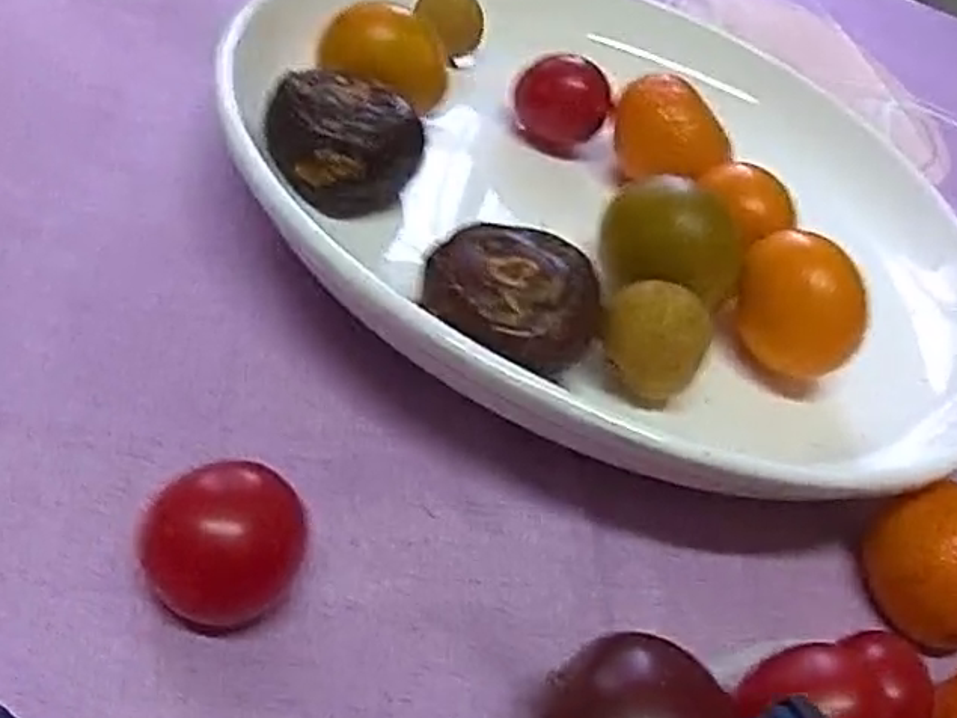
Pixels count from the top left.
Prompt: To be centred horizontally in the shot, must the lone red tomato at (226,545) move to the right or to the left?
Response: right

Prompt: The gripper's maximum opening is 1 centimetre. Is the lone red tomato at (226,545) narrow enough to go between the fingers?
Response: nope

